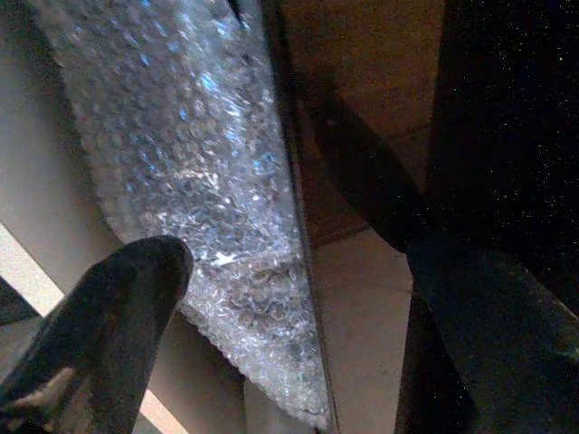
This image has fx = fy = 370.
Need the closer of the spot at pixel (280, 317) and the spot at pixel (337, 239) to the camera.

the spot at pixel (337, 239)

Guess how far the spot at pixel (549, 384) is from the lens. A rough figure will do.

about 6 centimetres

distance from camera to the spot at pixel (452, 59)? A rough figure will do.

about 8 centimetres

Camera-to-spot at pixel (390, 37) range? A rough figure will do.

about 7 centimetres

